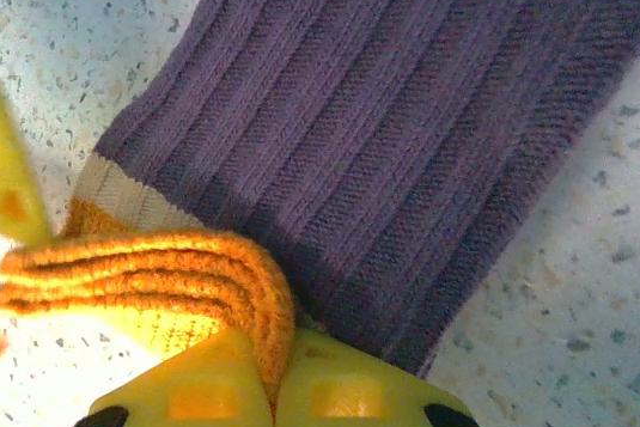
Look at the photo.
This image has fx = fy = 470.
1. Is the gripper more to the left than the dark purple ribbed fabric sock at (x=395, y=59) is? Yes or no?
yes
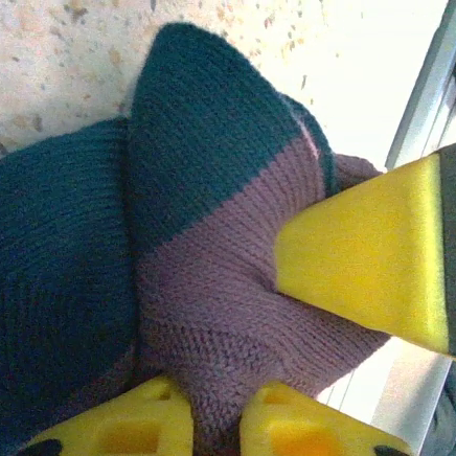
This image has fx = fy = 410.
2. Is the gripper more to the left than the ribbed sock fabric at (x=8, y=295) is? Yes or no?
no
